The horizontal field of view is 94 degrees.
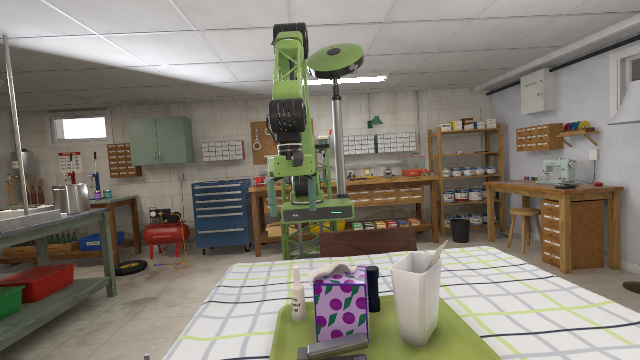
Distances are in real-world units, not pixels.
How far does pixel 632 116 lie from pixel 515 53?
1.191 m

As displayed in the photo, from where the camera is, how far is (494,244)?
145.86 inches

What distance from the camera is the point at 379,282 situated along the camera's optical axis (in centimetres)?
89.4

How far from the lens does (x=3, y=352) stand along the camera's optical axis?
2029mm

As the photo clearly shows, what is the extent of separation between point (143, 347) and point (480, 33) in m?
3.398

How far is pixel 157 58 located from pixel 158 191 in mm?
2342

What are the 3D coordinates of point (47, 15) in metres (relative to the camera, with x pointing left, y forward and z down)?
(1.600, 1.768, -0.966)

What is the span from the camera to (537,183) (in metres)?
3.298

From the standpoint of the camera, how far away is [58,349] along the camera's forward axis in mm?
2024

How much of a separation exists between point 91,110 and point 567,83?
5917mm

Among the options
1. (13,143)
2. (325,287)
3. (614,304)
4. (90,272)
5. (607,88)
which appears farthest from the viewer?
(13,143)

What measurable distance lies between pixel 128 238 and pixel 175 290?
2004mm

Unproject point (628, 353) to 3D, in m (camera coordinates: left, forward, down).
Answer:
(-0.532, 0.519, 0.299)

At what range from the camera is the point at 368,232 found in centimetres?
133.7

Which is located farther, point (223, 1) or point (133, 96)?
point (133, 96)

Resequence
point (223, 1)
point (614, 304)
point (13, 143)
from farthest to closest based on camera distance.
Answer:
point (13, 143) → point (223, 1) → point (614, 304)

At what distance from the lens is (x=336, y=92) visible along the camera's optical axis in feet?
5.369

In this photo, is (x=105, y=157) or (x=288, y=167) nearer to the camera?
(x=288, y=167)

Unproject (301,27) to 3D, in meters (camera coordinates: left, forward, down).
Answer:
(0.064, 1.036, -0.525)

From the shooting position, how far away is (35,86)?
310.1 cm

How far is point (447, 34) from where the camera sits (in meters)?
2.420

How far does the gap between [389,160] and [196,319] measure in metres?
4.010

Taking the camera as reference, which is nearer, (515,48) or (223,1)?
(223,1)
